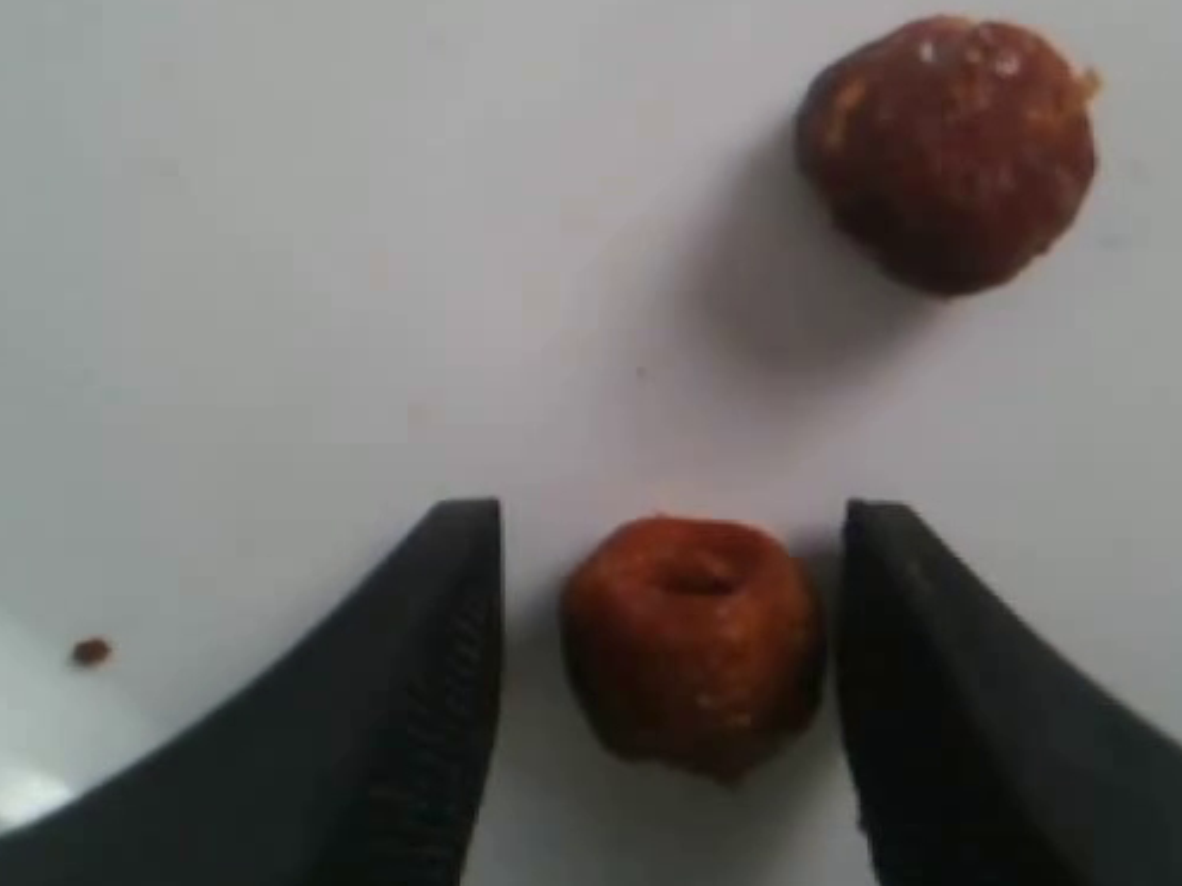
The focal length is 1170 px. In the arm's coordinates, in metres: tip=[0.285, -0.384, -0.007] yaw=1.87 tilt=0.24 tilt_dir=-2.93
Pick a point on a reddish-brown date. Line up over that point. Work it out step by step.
Reddish-brown date: at (697, 646)
Where the gripper would land: (685, 586)
Error right in the picture ≈ 0.001 m
Error up in the picture ≈ -0.001 m
Picture right, in the arm's axes = (cos(yaw), sin(yaw)) = (cos(1.87), sin(1.87)) = (-0.295, 0.956)
Picture up, in the arm's axes = (-sin(yaw), cos(yaw)) = (-0.956, -0.295)
Move = error right · picture right + error up · picture up = 0.001 · (-0.295, 0.956) + (-0.001) · (-0.956, -0.295) = (0.001, 0.001) m
New position = tip + move = (0.285, -0.384) + (0.001, 0.001) = (0.286, -0.383) m
Distance to move = √(0.001² + 0.001²) = 0.001 m
Already lined up (within 0.02 m)? 0.001 < 0.02, so yes
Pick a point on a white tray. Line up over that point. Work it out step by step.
White tray: at (272, 115)
Where the gripper would land: (685, 586)
Error right in the picture ≈ -0.044 m
Error up in the picture ≈ 0.047 m
Picture right, in the arm's axes = (cos(yaw), sin(yaw)) = (cos(1.87), sin(1.87)) = (-0.295, 0.956)
Picture up, in the arm's axes = (-sin(yaw), cos(yaw)) = (-0.956, -0.295)
Move = error right · picture right + error up · picture up = -0.044 · (-0.295, 0.956) + 0.047 · (-0.956, -0.295) = (-0.032, -0.056) m
New position = tip + move = (0.285, -0.384) + (-0.032, -0.056) = (0.253, -0.440) m
Distance to move = √((-0.032)² + (-0.056)²) = 0.064 m
Already lined up (within 0.02 m)? 0.064 ≥ 0.02, so no
